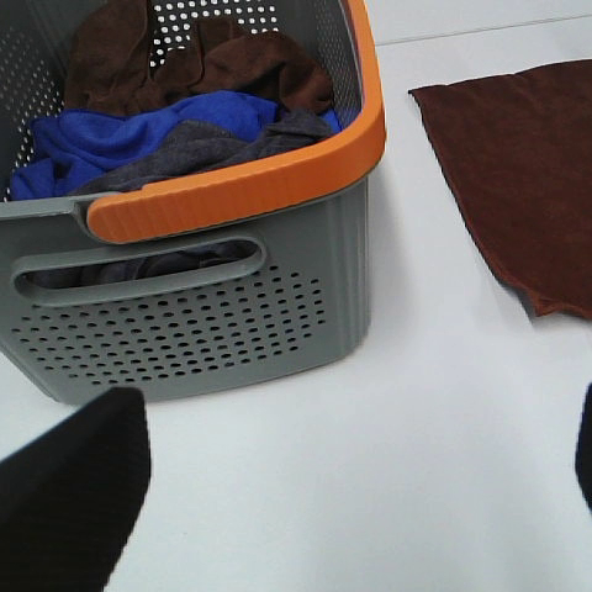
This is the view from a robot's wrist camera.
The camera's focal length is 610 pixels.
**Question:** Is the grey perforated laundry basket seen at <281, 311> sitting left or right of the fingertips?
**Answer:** Left, judging by the image.

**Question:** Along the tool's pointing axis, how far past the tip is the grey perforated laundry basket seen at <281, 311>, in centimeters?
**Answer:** The grey perforated laundry basket seen at <281, 311>: 22.6 centimeters.

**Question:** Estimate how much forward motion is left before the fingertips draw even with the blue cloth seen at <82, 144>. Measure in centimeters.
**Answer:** 36.1 centimeters from the fingertips.

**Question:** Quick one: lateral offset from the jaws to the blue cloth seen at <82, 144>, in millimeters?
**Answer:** Should be 204 millimeters to the left.

